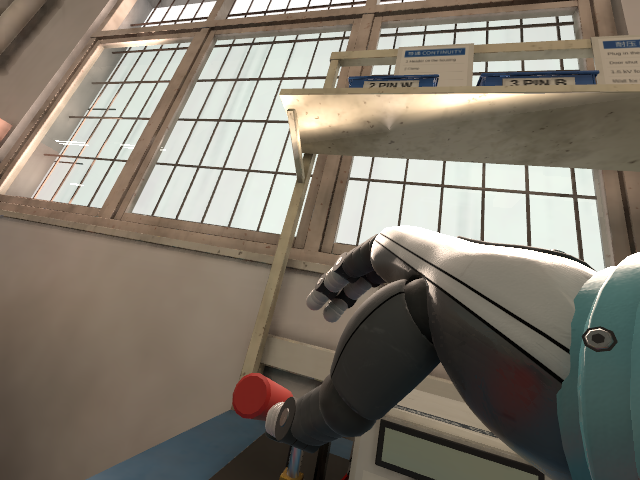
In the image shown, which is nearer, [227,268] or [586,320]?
[586,320]

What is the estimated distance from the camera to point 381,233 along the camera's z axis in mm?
131

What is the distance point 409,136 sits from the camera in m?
0.64

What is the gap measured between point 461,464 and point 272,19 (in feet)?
5.50

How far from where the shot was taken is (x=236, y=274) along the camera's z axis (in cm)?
77.8

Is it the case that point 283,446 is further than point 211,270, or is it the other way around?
point 211,270

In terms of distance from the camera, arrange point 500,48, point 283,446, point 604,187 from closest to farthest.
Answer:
point 283,446 → point 604,187 → point 500,48

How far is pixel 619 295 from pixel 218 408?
803 millimetres

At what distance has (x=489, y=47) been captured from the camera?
799 millimetres

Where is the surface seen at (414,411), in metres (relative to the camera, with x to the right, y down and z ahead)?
(0.110, 0.199, 0.300)

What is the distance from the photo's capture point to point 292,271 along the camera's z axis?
74.6 cm

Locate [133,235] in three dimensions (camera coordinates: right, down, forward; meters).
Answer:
(-0.645, -0.016, 0.891)

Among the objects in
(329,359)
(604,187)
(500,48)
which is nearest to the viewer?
(329,359)

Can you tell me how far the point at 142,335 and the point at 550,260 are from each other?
95.8cm

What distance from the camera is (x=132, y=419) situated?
68.7 centimetres

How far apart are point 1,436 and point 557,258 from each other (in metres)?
1.31

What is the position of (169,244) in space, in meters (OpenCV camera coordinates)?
(-0.495, 0.015, 0.848)

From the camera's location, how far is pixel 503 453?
0.835 ft

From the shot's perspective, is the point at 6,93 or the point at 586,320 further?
the point at 6,93

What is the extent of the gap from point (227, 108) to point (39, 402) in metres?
2.37

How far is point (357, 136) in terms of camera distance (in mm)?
676

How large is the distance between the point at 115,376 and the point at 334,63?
121.3 cm

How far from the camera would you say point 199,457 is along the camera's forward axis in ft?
1.25
